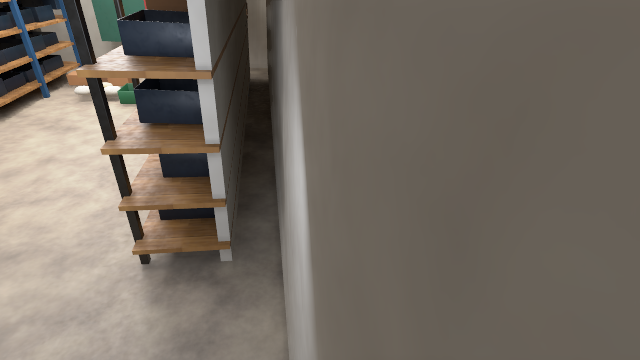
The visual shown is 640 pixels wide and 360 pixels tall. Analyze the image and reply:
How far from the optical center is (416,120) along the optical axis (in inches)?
9.41

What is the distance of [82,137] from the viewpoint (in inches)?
181.89

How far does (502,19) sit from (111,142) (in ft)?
8.01

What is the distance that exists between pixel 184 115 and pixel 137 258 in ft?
4.22

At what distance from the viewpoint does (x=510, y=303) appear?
15.1 cm

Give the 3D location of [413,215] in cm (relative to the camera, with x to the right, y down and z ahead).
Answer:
(6.8, 2.6, 24.9)

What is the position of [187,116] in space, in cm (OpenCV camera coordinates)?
(-93.4, -44.8, 239.3)

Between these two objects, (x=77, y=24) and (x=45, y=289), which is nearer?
(x=77, y=24)

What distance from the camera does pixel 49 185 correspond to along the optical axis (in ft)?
11.82

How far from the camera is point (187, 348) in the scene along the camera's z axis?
214.9 cm

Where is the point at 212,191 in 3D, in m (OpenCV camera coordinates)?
(-0.757, 0.081, 2.391)

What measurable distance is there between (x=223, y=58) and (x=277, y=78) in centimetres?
42.6

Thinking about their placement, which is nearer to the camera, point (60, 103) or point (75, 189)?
point (75, 189)

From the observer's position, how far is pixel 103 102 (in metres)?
2.04

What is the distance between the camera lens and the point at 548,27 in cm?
12.6

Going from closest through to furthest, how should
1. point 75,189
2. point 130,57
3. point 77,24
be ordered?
point 77,24 → point 130,57 → point 75,189

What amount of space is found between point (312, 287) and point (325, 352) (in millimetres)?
193

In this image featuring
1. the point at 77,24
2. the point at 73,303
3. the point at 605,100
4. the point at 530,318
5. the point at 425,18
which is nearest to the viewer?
the point at 605,100

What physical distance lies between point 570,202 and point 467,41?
9.9 centimetres

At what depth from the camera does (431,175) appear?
0.22 meters

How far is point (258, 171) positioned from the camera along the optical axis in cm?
409.6

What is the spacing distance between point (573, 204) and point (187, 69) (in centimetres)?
212.4

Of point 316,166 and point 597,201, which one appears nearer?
point 597,201
